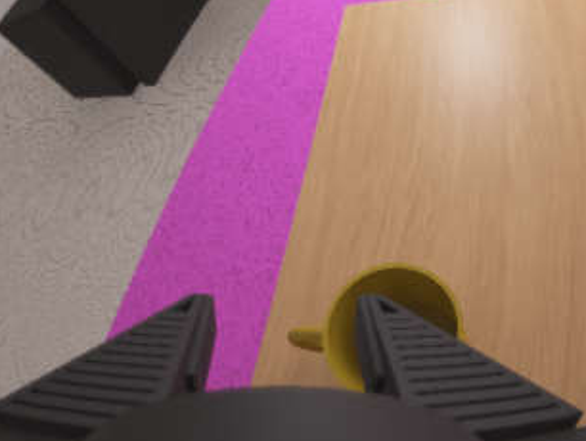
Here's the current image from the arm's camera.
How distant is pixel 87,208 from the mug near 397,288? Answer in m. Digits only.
1.905
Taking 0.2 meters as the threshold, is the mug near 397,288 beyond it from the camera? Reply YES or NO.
YES
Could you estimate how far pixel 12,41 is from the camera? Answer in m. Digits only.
1.957
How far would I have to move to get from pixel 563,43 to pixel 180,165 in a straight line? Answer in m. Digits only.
1.568
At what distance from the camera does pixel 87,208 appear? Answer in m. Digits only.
1.917
